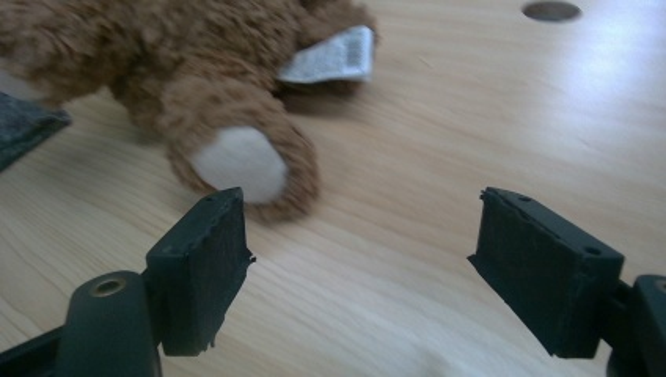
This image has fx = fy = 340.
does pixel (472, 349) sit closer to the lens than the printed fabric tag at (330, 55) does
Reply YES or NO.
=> YES
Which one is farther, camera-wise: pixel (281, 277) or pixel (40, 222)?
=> Pixel (40, 222) is the farther one.
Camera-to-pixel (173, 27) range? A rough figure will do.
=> Maybe 8 inches.
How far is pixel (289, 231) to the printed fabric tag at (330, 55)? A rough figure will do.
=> 5 inches
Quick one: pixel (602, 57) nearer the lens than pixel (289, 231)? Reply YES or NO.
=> NO
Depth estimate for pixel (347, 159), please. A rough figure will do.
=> Approximately 9 inches.
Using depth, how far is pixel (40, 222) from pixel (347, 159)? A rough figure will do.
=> I get 8 inches.
